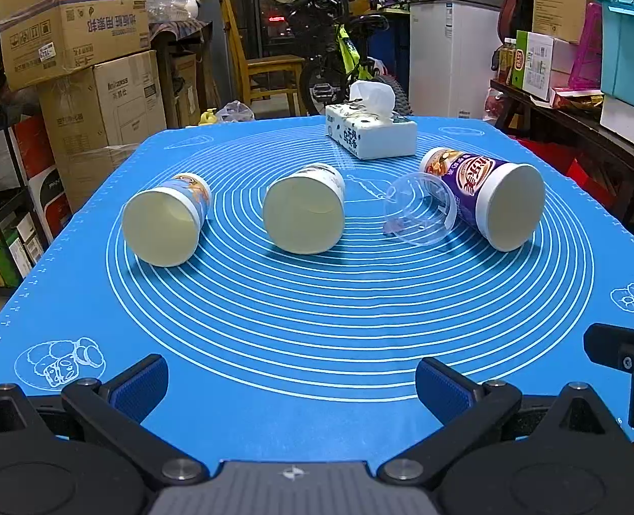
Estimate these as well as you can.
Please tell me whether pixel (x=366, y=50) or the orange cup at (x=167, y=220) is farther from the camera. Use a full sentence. Between pixel (x=366, y=50) and the orange cup at (x=167, y=220), the object deeper in the scene is pixel (x=366, y=50).
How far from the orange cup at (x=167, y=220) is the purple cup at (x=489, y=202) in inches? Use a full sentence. Measured in 3D, the distance from the purple cup at (x=489, y=202) to the orange cup at (x=167, y=220) is 10.3 inches.
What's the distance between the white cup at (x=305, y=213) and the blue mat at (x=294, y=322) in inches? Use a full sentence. The direct distance between the white cup at (x=305, y=213) and the blue mat at (x=294, y=322) works out to 3.6 inches.
